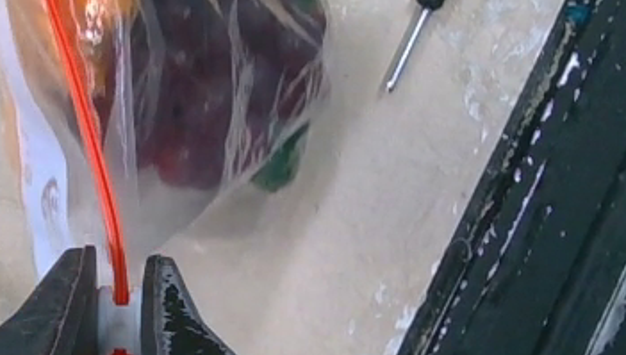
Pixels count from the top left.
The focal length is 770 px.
Operator: Estimate how far from the lens the spot at (145, 320) is. Give it in millimeters. Tell me briefly.
Robot: 103mm or so.
Operator: Camera distance of the spot at (4, 341) in millimeters? Tell me briefly.
Robot: Roughly 92mm.
Operator: How far back from the lens is the spot at (289, 206) in millimeters? Answer in a sentence.
Robot: I'd say 392mm.
Operator: I need the actual distance from the spot at (4, 341) to the spot at (420, 213), not the on-screen one. Give it in millimeters. Answer in a sentence.
Robot: I'd say 314mm.
